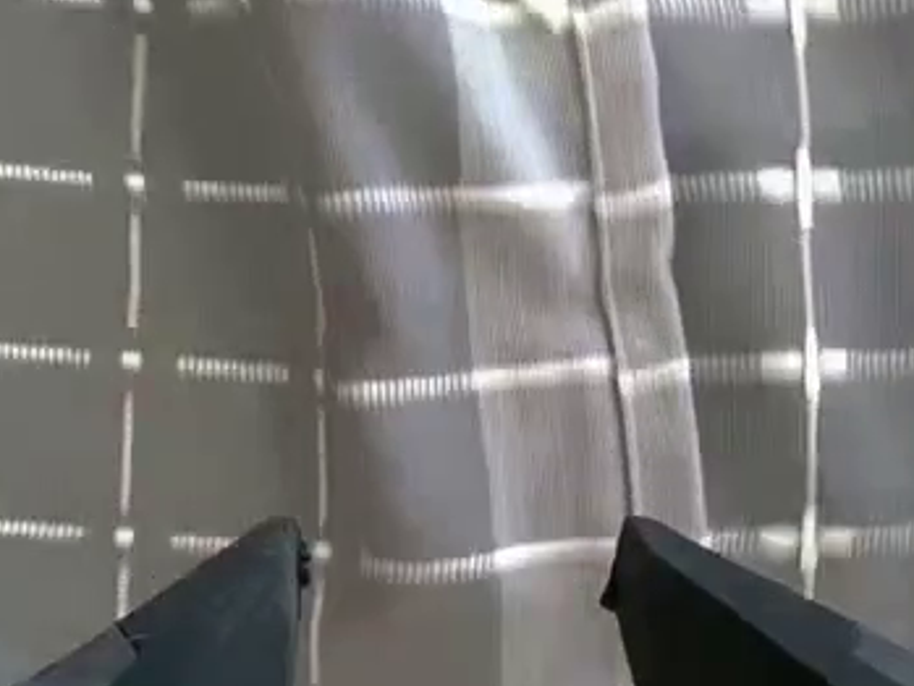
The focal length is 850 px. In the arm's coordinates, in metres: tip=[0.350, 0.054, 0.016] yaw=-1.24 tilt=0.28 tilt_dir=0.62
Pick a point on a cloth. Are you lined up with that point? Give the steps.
Cloth: at (106, 252)
Where the gripper would land: (484, 506)
Offset right in the image ≈ -0.069 m
Offset up in the image ≈ 0.045 m
Image right, in the arm's axes = (cos(yaw), sin(yaw)) = (cos(-1.24), sin(-1.24)) = (0.325, -0.946)
Image up, in the arm's axes = (-sin(yaw), cos(yaw)) = (0.946, 0.325)
Move = offset right * image right + offset up * image up = -0.069 * (0.325, -0.946) + 0.045 * (0.946, 0.325) = (0.020, 0.080) m
Target = tip + move = (0.350, 0.054) + (0.020, 0.080) = (0.370, 0.134) m
Length of the move = sqrt(0.020^2 + 0.080^2) = 0.082 m
Lined up (within 0.02 m)? 0.082 >= 0.02, so no
